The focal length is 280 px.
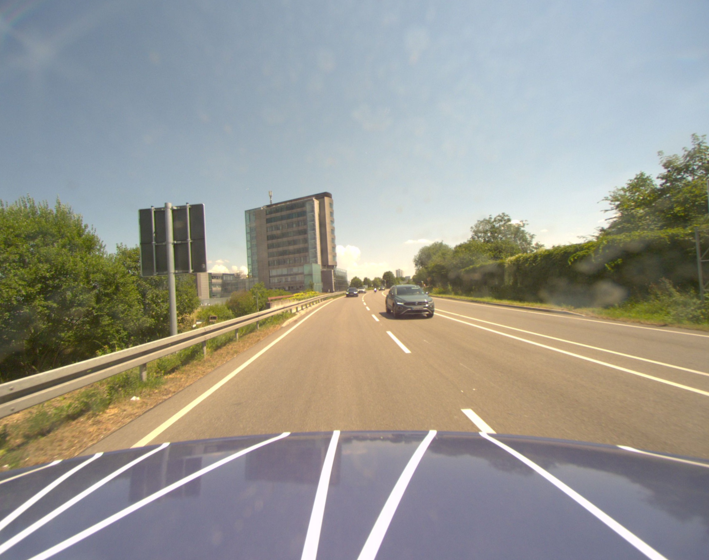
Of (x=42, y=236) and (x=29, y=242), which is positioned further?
(x=42, y=236)

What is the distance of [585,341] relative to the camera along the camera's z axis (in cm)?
798

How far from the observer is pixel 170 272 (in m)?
7.76

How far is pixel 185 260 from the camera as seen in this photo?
30.6 ft

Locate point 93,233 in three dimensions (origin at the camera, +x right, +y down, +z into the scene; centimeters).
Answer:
(-1297, -230, 1335)

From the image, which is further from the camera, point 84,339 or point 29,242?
point 84,339

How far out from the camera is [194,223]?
7.93 metres

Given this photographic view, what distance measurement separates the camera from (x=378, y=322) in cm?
1306

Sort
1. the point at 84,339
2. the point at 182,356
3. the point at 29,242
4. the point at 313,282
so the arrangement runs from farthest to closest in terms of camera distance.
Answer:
the point at 313,282
the point at 84,339
the point at 29,242
the point at 182,356

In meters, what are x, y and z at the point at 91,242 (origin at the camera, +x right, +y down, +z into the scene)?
(-13.39, -1.89, 13.64)

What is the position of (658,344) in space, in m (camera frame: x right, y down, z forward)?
(7.51, 1.62, 7.51)

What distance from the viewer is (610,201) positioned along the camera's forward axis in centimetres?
2074

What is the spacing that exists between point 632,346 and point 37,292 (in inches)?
704

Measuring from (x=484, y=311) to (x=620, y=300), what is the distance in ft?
18.1

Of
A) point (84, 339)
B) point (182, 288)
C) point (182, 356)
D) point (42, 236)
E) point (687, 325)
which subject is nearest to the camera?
point (182, 356)

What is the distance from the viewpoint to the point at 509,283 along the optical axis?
77.7ft

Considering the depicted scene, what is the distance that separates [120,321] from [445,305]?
20.7 metres

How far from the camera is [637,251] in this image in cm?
1325

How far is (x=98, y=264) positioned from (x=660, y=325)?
2238 cm

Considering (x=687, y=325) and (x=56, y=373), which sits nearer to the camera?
(x=687, y=325)

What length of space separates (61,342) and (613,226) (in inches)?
1213

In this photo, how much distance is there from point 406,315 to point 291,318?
244 inches

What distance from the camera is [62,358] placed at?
12932mm
